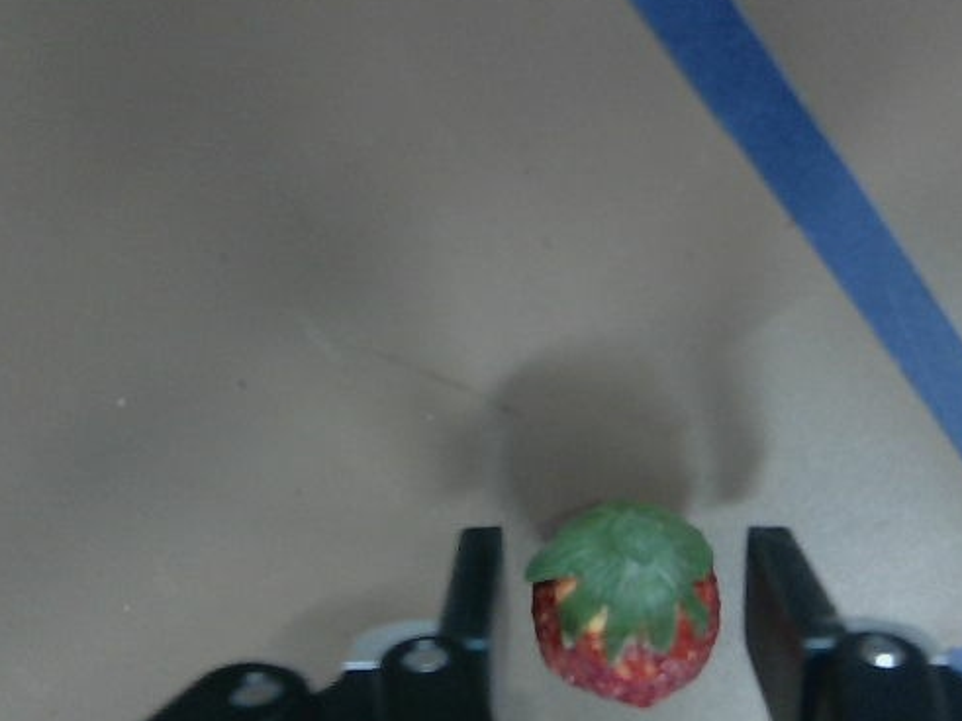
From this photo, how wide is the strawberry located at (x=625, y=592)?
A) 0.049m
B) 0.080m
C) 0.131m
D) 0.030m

D

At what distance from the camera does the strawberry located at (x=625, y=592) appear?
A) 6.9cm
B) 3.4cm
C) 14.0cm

C

